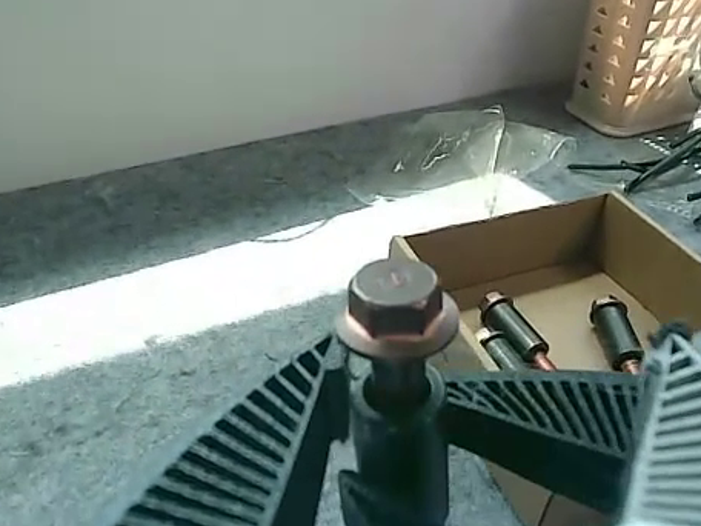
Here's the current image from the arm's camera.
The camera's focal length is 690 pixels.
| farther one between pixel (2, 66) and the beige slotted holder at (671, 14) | the beige slotted holder at (671, 14) |
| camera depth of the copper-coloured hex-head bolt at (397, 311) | 10.9 centimetres |
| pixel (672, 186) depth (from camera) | 52.3 centimetres |
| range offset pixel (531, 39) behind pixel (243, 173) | 11.6 centimetres |
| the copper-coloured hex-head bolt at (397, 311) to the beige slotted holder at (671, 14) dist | 51.8 centimetres |
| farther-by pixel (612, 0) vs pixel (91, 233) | 10.0 centimetres |
